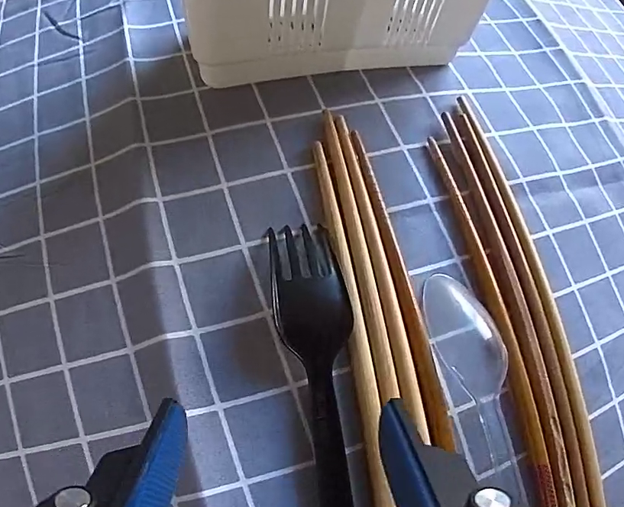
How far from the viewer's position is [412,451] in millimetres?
94

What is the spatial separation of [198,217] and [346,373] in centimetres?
8.1

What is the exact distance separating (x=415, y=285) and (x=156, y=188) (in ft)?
0.358

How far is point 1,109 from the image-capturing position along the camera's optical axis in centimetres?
19.1

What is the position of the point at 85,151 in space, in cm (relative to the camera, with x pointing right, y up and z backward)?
(-9.7, 4.6, -18.5)

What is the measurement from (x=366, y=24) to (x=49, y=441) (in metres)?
0.209

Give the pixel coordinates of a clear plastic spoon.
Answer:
(469, 346)

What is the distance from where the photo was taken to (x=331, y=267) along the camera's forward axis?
0.170 m

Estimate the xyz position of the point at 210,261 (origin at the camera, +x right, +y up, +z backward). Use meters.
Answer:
(-0.038, -0.003, -0.172)

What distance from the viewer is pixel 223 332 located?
0.533ft

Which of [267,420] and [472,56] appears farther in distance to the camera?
[472,56]

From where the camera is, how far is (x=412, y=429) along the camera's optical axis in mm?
102

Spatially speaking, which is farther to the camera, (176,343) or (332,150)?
(332,150)

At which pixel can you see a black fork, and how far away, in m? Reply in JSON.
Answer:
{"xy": [316, 330], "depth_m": 0.159}

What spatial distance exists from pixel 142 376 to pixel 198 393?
2.1 cm

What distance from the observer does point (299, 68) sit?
206 millimetres

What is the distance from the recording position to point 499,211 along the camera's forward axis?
0.193 meters

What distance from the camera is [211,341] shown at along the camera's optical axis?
0.526 feet

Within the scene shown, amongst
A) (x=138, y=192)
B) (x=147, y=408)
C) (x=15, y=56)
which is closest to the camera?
(x=147, y=408)
